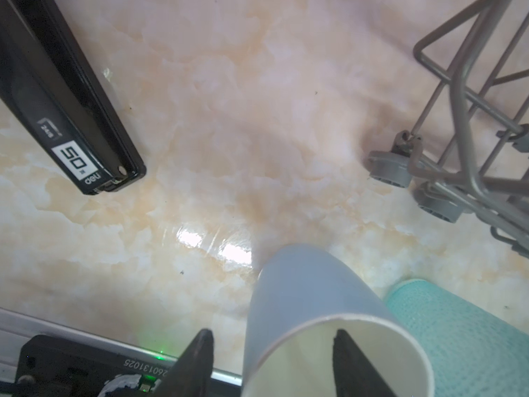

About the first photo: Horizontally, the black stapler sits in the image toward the left.
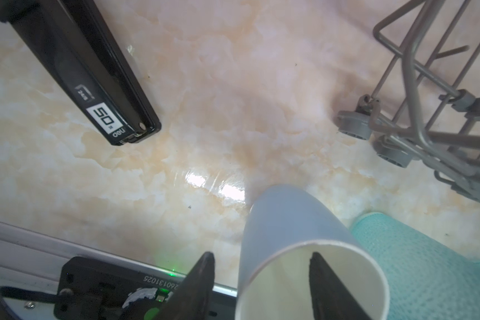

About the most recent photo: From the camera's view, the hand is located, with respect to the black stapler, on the right.
